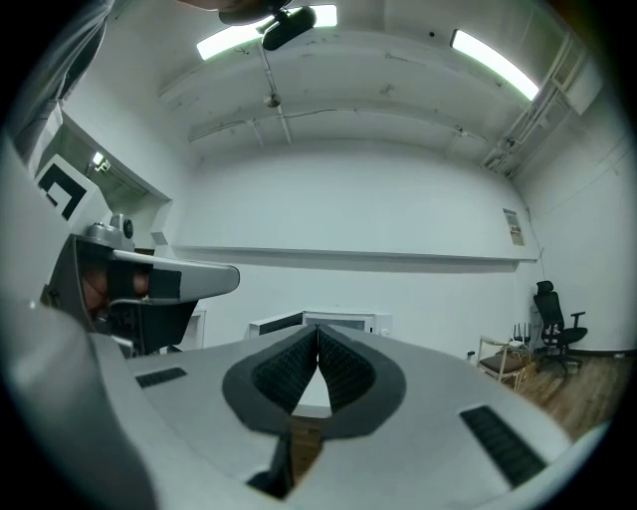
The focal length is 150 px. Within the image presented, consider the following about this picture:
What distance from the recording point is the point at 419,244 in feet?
4.009

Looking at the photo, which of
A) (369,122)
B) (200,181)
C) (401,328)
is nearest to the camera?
(401,328)

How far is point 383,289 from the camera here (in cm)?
128.9

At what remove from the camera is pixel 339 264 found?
4.558 feet

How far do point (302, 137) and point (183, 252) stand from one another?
86.08 inches

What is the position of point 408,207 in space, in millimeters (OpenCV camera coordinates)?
(886, -453, 1328)

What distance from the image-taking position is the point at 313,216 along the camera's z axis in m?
1.392

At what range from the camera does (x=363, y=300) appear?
1.285 m

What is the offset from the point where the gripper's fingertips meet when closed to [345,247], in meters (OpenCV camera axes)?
(0.240, -0.105, 1.177)

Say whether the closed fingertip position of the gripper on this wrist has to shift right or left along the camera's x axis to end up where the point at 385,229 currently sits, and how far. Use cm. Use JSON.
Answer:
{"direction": "right", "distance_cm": 61.2}

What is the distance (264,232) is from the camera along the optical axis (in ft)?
4.591

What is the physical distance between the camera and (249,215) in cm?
147.0

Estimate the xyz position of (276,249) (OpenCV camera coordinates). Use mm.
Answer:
(-398, -38, 1376)

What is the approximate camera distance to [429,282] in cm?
125.1

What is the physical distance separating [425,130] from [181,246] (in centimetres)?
337.0

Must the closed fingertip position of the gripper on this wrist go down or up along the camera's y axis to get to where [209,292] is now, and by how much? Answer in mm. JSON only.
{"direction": "up", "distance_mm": 21}

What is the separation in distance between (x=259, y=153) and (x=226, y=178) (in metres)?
0.546

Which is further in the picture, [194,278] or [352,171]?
[352,171]

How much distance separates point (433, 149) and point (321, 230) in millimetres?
1959

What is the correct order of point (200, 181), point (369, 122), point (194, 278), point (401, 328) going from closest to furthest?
point (194, 278) → point (401, 328) → point (369, 122) → point (200, 181)

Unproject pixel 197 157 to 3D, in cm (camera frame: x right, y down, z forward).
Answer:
(-194.5, -153.6, 178.3)

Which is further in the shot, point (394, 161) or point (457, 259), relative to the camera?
point (394, 161)

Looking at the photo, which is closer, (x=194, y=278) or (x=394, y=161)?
(x=194, y=278)

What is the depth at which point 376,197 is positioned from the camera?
138.6cm

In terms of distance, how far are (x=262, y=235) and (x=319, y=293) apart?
772mm

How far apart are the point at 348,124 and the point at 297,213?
4.279ft

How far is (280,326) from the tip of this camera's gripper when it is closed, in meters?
0.372
